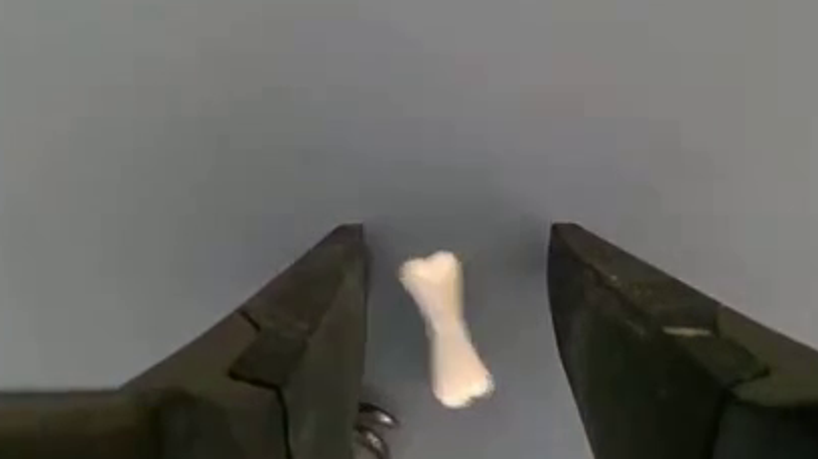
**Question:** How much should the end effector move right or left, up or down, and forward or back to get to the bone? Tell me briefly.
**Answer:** 1 millimetre left, 8 millimetres down and 5 millimetres back.

